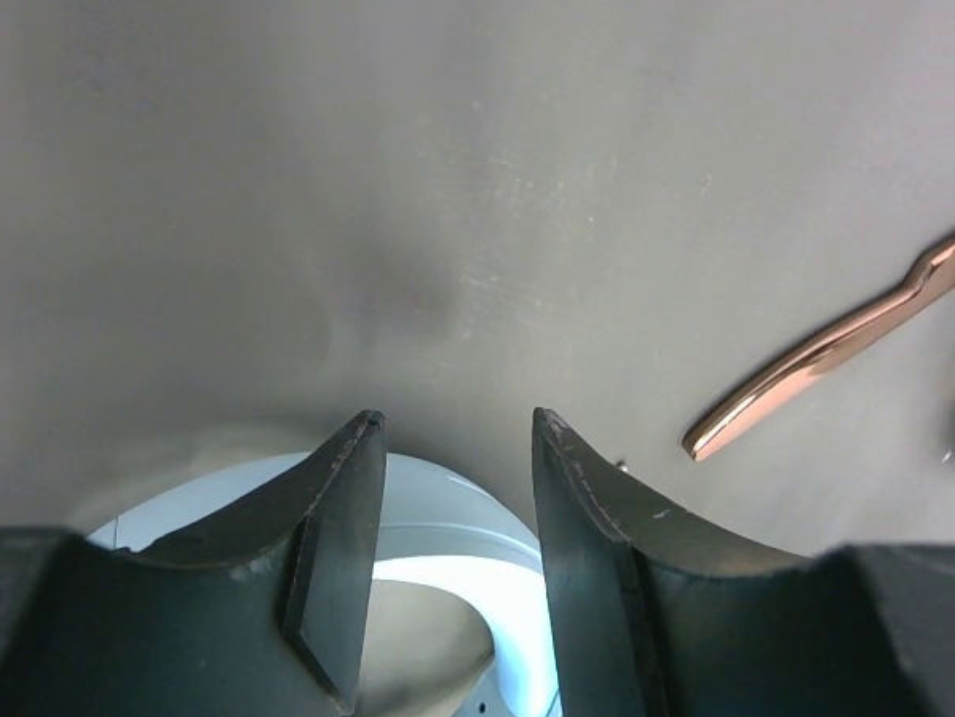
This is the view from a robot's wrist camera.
The forward offset of the bronze handle from the gripper's fingertips along the tool axis is 74mm.
